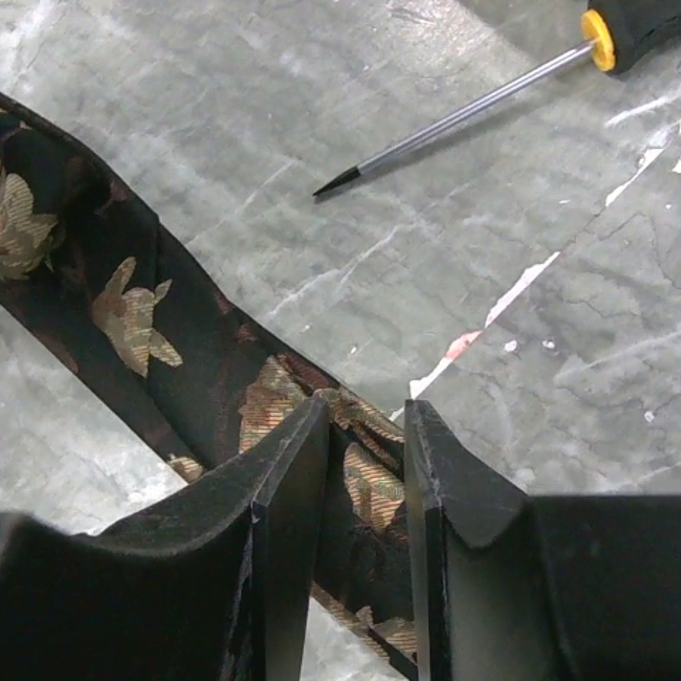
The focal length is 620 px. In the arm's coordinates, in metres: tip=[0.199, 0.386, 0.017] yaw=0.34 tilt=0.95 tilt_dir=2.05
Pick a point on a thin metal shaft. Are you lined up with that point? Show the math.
Thin metal shaft: pixel (566, 57)
Going straight down, the gripper lands at: (365, 414)
Error right in the image ≈ 0.050 m
Error up in the image ≈ 0.083 m
Image right, in the arm's axes = (cos(yaw), sin(yaw)) = (cos(0.34), sin(0.34)) = (0.943, 0.333)
Image up, in the arm's axes = (-sin(yaw), cos(yaw)) = (-0.333, 0.943)
Move = error right * image right + error up * image up = 0.050 * (0.943, 0.333) + 0.083 * (-0.333, 0.943) = (0.020, 0.095) m
New position = tip + move = (0.199, 0.386) + (0.020, 0.095) = (0.219, 0.481) m
Distance to move = sqrt(0.020^2 + 0.095^2) = 0.097 m
Lined up (within 0.02 m)? 0.097 >= 0.02, so no
